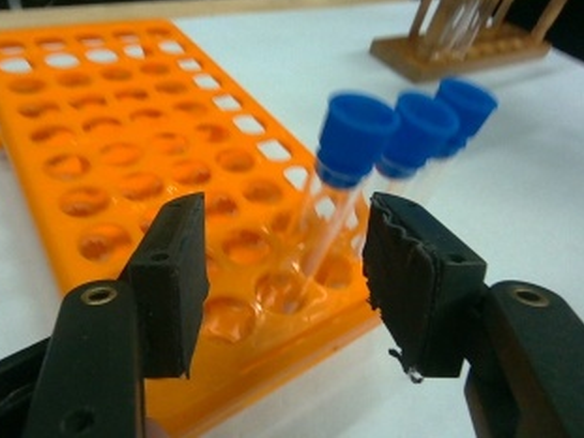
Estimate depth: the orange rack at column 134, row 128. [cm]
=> 19.2 cm.
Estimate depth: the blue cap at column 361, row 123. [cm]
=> 8.9 cm.
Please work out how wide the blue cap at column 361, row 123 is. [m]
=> That'd be about 0.014 m.
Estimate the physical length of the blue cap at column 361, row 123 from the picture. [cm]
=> 2.2 cm or so.
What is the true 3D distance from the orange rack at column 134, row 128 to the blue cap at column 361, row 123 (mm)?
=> That's roughly 131 mm.
